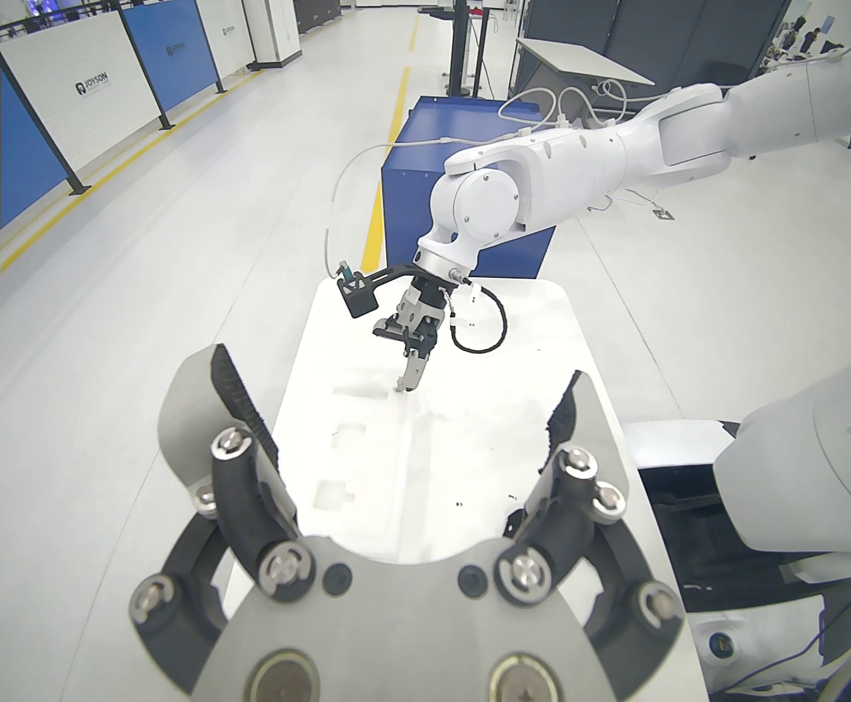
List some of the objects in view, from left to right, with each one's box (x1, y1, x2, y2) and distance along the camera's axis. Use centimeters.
1. blue partition panel: [125, 0, 217, 110]; 299.6 cm
2. white partition panel: [197, 0, 255, 77]; 379.0 cm
3. gray table: [515, 38, 654, 126]; 187.8 cm

